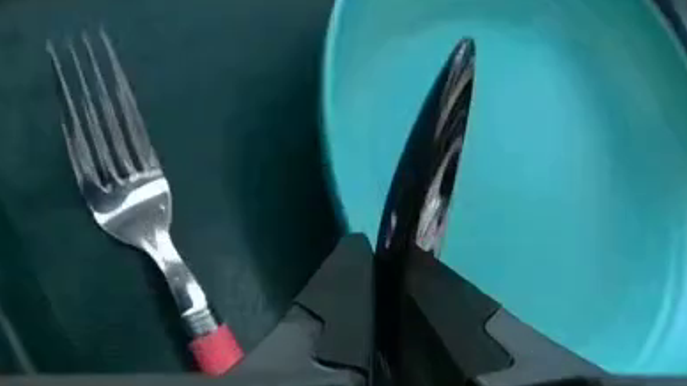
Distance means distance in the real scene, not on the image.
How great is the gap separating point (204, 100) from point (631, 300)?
237 mm

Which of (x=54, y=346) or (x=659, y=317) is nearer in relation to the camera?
(x=54, y=346)

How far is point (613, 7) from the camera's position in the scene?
311 mm

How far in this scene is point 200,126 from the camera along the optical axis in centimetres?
21.8

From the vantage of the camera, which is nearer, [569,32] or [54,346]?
[54,346]

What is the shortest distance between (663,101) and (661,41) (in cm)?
3.5

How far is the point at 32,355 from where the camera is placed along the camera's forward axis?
165 millimetres

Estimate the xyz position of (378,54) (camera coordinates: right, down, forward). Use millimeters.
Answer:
(15, -61, 248)

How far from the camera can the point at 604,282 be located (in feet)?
0.980

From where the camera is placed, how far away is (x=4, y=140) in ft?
0.600

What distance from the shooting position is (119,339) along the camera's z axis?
187 mm

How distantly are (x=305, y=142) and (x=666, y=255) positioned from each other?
21.5 centimetres

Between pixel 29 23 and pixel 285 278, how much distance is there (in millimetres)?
129

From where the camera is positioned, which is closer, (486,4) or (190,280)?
(190,280)

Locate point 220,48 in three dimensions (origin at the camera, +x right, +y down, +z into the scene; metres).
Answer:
(-0.050, -0.059, 0.230)

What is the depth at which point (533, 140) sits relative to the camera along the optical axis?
0.298 m

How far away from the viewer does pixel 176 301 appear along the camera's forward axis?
0.644 ft

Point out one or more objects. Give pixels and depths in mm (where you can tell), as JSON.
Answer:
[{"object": "round green plastic plate", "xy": [567, 160], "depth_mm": 309}, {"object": "silver metal bowl", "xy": [436, 160]}]
